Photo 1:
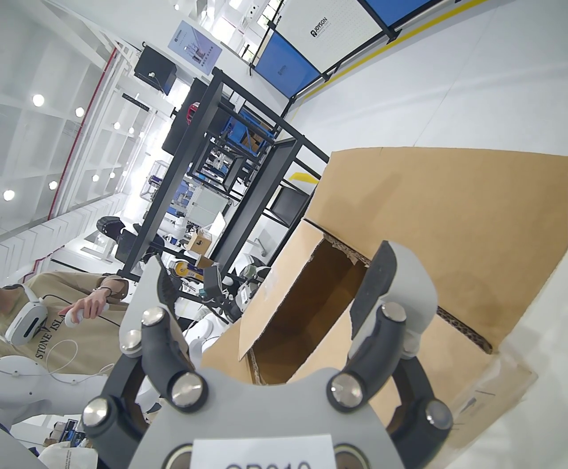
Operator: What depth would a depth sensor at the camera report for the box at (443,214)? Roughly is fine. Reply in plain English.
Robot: 168mm.
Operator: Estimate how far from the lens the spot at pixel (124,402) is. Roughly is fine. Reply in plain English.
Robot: 62mm or so.
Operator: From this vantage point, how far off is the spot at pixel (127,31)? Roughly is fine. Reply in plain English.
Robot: 2669mm from the camera.
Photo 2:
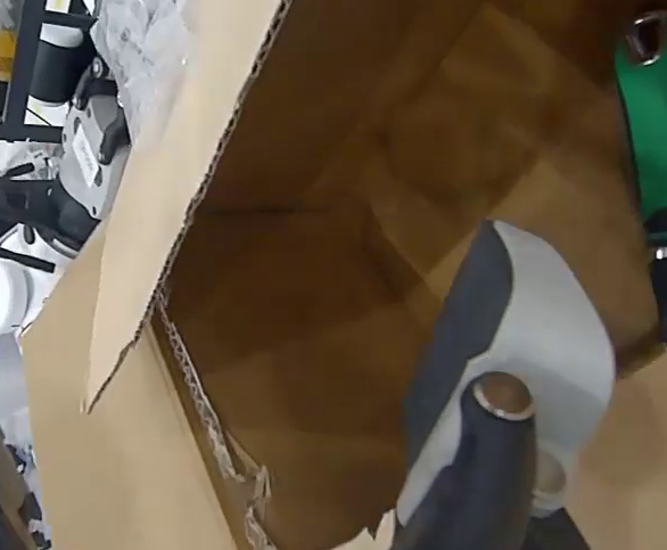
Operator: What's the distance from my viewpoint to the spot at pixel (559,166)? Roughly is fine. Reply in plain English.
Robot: Roughly 263mm from the viewpoint.
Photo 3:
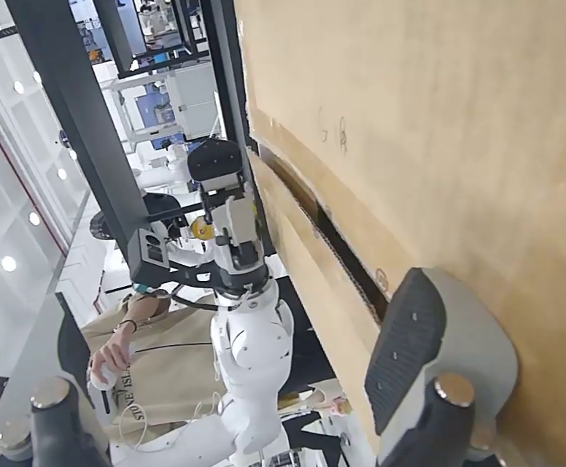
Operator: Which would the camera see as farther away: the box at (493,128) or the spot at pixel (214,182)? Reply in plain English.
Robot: Looks like the spot at pixel (214,182).
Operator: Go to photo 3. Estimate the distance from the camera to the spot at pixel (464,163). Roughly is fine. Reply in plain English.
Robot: I'd say 86mm.
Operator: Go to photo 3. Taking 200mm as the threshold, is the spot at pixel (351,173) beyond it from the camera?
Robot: no
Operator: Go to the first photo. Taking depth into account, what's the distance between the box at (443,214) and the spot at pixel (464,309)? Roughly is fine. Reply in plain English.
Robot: Looks like 74mm.
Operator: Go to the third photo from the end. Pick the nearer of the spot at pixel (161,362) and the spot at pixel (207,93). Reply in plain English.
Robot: Pretty sure it's the spot at pixel (161,362).
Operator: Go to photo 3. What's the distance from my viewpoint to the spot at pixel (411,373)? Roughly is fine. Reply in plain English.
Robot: I'd estimate 82mm.
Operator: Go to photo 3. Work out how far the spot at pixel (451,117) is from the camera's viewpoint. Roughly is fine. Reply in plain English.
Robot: Looks like 87mm.
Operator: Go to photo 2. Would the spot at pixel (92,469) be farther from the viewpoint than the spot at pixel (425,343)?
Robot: no
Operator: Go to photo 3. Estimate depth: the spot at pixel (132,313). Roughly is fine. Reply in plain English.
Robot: It's roughly 963mm from the lens.
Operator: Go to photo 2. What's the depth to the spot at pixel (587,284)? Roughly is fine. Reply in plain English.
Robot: The spot at pixel (587,284) sits about 260mm away.
